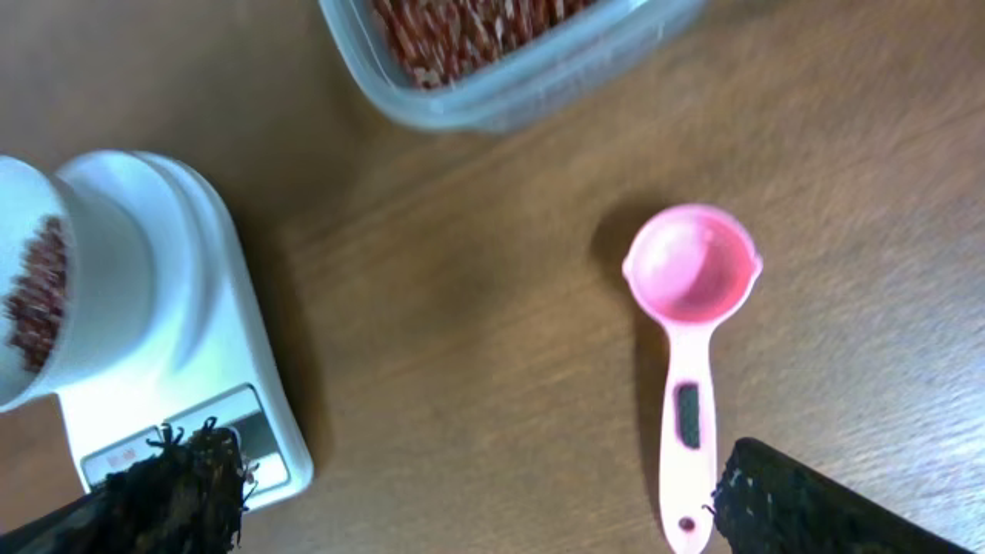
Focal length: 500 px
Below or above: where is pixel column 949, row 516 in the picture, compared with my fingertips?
below
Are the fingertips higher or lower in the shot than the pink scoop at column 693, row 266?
lower
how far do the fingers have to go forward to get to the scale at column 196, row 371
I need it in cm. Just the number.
15.2
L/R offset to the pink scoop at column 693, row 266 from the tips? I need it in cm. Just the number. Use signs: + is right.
+8.5
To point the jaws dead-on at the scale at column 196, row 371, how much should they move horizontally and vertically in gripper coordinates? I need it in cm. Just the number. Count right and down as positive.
(-16.1, +8.9)
